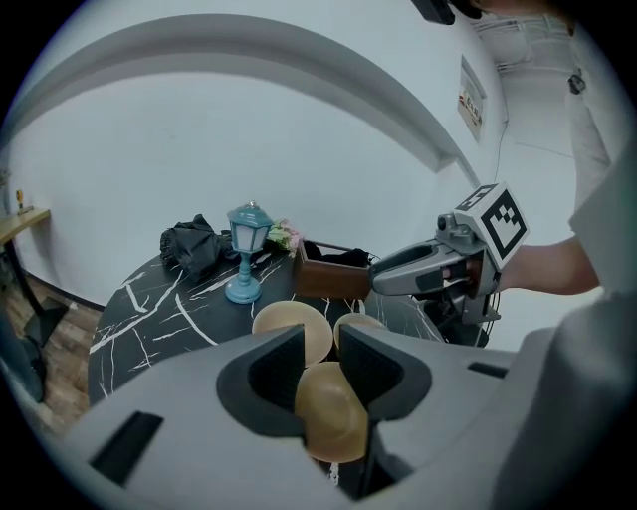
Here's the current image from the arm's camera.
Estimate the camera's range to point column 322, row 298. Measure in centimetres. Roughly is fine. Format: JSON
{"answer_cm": 36}
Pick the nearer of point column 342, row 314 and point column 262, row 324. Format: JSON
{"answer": "point column 262, row 324"}
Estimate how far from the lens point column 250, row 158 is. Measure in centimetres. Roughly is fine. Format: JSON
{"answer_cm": 47}
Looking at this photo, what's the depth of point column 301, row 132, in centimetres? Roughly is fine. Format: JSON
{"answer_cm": 48}
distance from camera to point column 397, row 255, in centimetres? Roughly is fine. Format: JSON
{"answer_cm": 20}
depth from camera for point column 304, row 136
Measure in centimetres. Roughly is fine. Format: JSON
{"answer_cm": 49}
